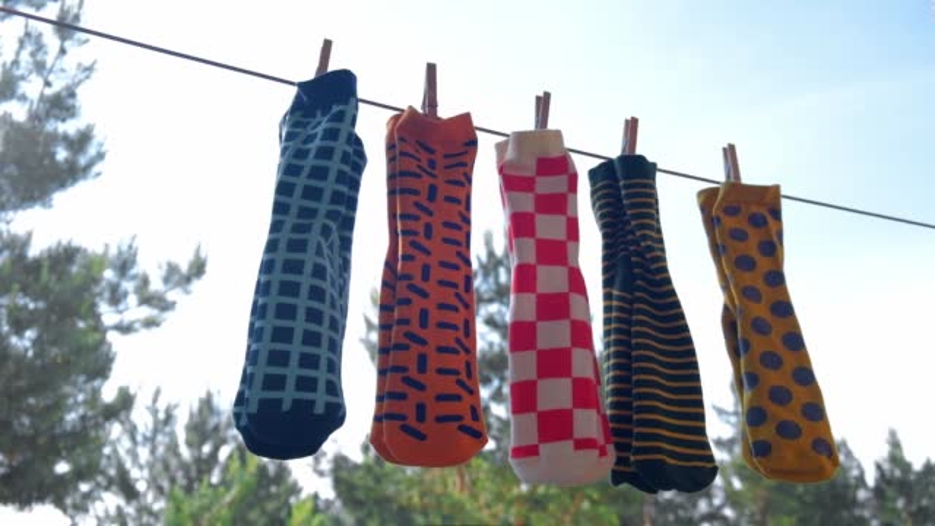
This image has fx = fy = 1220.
Grasp planning: width of the sock near (304, 275) (m)? Tell me briefly.

Just about 0.08m.

the red and white checkered sock near (550, 320), width
Answer in m. Tell me briefly.

About 0.08m, judging by the image.

Work out how long the orange patterned sock near (433, 298) is. Answer in m. Tell me briefly.

It's 0.34m long.

